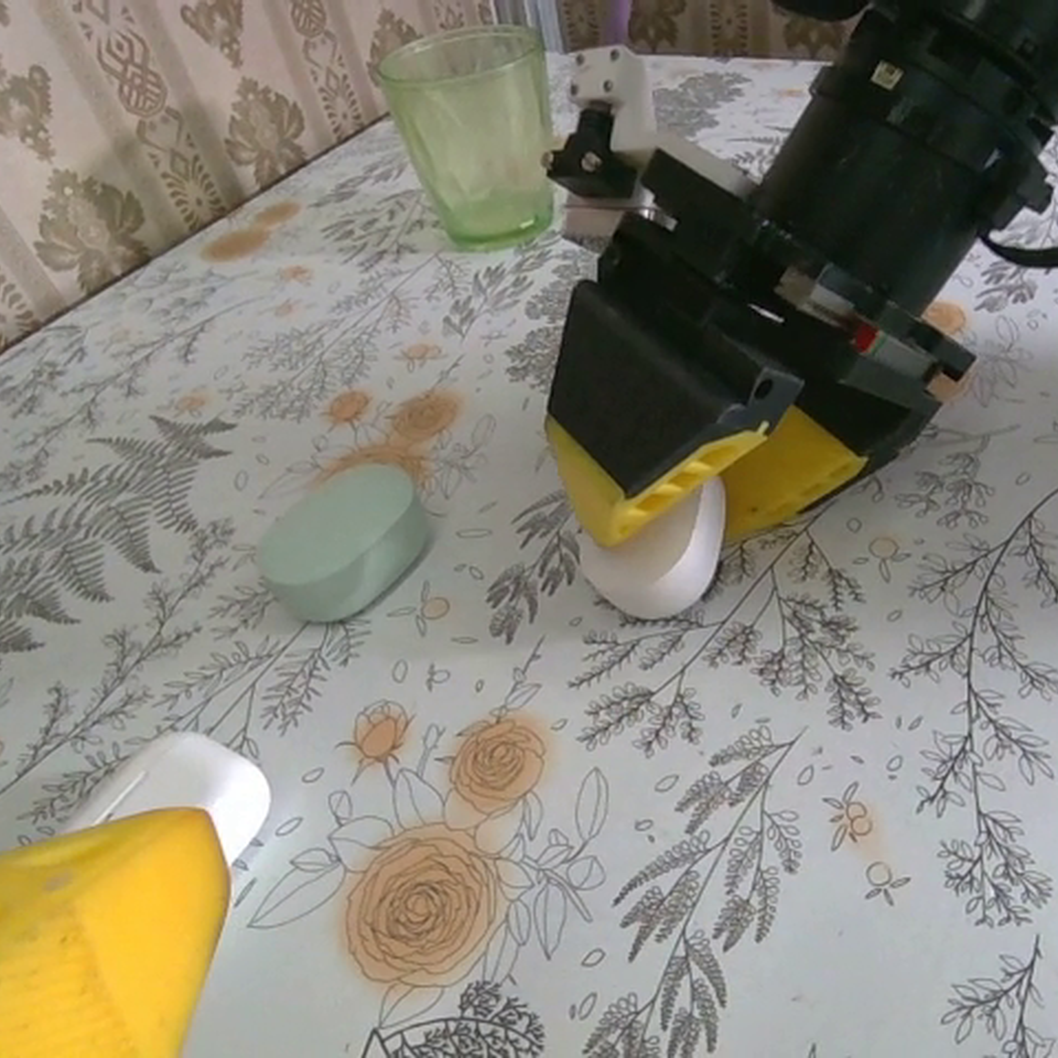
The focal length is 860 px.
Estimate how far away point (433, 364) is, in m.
0.391
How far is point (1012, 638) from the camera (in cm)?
24.9
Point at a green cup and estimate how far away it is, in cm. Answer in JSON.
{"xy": [463, 89], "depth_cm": 39.3}
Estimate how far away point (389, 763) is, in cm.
24.6
